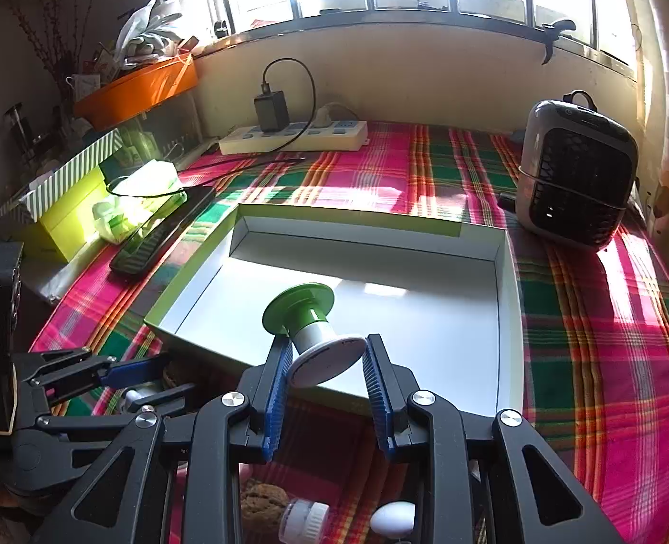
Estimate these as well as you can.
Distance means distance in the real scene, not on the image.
The segment joining the spot at [379, 157] and the spot at [84, 179] has a length of 46.2 centimetres.
Measured from the camera, the closer of the spot at [379, 157] and the spot at [139, 268] is the spot at [139, 268].
The spot at [402, 188] is at a depth of 31.9 centimetres.
The camera is separated from the spot at [380, 35] by 37.2 centimetres.
The Euclidean distance from the spot at [104, 406] to the spot at [139, 268] measures 15.6 centimetres.
